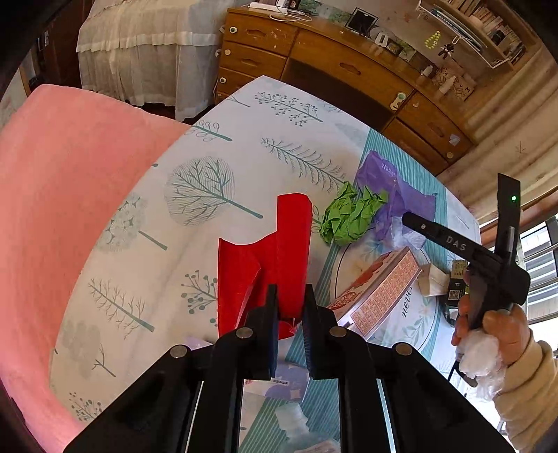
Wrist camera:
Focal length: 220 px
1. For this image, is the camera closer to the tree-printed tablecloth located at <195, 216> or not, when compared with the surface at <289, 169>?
Yes.
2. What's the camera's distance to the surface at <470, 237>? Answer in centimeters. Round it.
37 centimeters.
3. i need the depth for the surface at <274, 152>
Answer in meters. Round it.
0.28 meters.
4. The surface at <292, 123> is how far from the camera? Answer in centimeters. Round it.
31 centimeters.
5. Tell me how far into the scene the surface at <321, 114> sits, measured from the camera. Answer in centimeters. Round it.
34 centimeters.
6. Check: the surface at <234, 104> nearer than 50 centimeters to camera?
Yes.
